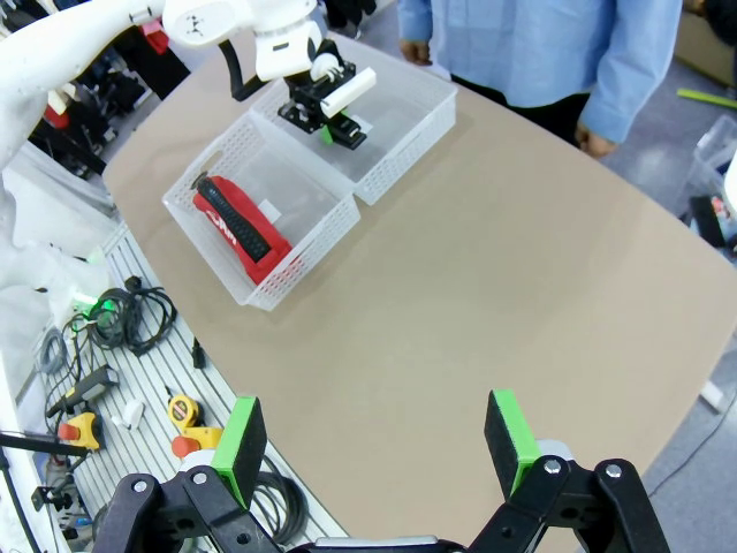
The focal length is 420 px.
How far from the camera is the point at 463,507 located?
0.433 metres

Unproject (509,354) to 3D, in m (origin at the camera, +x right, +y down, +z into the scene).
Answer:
(0.169, 0.082, 0.480)

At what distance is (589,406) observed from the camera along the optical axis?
43.0 cm

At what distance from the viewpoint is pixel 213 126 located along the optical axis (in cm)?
79.0

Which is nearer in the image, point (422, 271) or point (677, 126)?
point (422, 271)

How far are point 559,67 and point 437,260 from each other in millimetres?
368

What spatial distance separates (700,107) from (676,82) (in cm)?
17.9

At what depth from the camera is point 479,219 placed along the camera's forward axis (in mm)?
549

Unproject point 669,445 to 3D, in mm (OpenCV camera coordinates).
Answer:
(1003, 533, 1068)

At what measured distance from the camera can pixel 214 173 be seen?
2.245ft

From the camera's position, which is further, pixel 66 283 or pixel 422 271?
pixel 66 283

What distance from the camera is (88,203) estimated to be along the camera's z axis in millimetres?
2081

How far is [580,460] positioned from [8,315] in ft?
8.156

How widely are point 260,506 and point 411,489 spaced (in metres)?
0.303

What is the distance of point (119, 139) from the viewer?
8.189 ft

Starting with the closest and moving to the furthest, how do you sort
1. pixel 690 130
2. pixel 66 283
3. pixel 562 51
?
pixel 562 51 → pixel 66 283 → pixel 690 130

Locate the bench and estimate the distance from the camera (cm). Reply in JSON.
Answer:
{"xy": [483, 300], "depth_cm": 51.2}

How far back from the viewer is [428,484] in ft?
1.491
